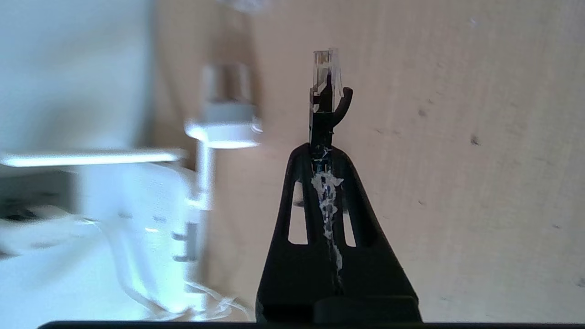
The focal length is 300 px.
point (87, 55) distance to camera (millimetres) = 369
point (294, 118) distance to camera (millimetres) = 333
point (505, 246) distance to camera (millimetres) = 248
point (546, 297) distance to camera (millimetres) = 242
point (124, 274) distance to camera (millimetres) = 471
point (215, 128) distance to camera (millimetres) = 319
